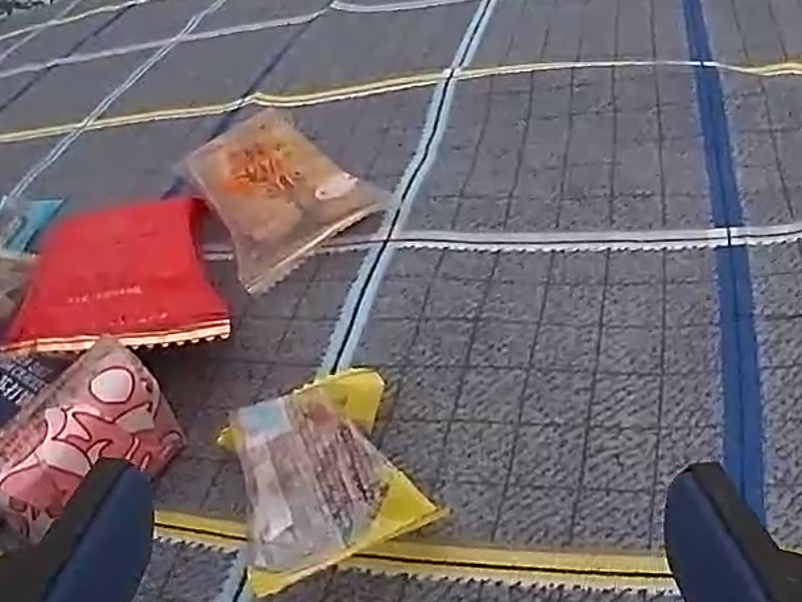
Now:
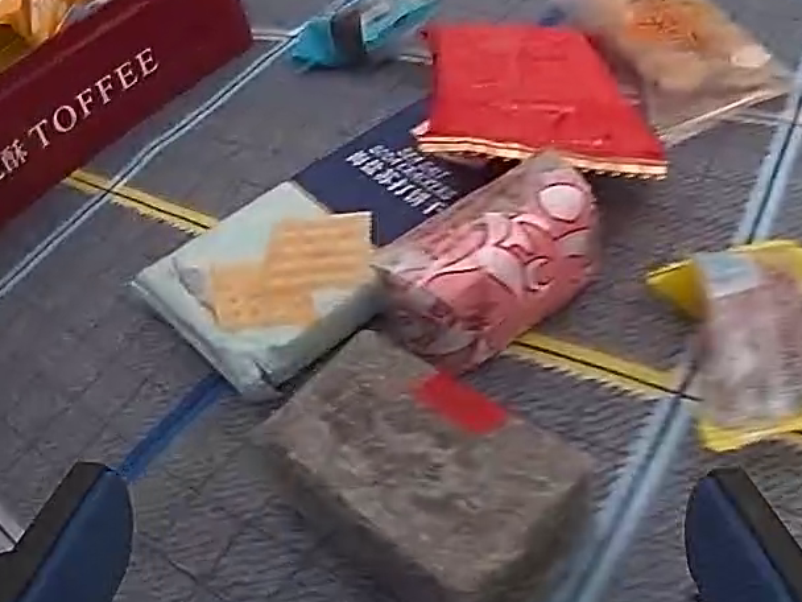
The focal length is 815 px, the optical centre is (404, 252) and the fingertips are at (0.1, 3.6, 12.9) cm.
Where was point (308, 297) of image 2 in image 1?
out of view
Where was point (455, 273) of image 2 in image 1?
[22, 471]
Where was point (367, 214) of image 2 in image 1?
out of view
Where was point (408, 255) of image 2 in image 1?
out of view
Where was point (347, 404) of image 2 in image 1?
out of view
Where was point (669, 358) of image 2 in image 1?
[249, 507]
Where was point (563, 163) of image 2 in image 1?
[119, 346]
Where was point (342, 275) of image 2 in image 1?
out of view
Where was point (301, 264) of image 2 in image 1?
out of view
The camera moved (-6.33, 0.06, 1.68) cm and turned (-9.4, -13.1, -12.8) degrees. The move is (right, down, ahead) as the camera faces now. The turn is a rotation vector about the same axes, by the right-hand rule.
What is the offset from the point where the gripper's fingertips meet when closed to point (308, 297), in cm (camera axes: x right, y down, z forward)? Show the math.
Same point in image 1: out of view, so can't triangulate
Estimated depth ≈ 19.7 cm
Right of the camera = (x - centre x) · depth / focal length = (308 - 404) · 19.7 / 815 = -2.3 cm
Down from the camera = (y - centre y) · depth / focal length = (297 - 252) · 19.7 / 815 = 1.1 cm
From the fingertips = (right, down, depth) - fingertips = (-2.3, 1.1, 19.7) - (0.1, 3.6, 12.9) = (-2.4, -2.5, 6.8) cm
Between the fingers? no
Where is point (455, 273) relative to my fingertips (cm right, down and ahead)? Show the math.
Same point in image 1: (22, 471)
Lens distortion: too large to triangulate
Estimated depth ≈ 17.1 cm
Right of the camera = (x - centre x) · depth / focal length = (455 - 404) · 17.1 / 815 = 1.1 cm
Down from the camera = (y - centre y) · depth / focal length = (273 - 252) · 17.1 / 815 = 0.4 cm
From the fingertips = (right, down, depth) - fingertips = (1.1, 0.4, 17.1) - (0.1, 3.6, 12.9) = (1.0, -3.2, 4.2) cm
Between the fingers? no
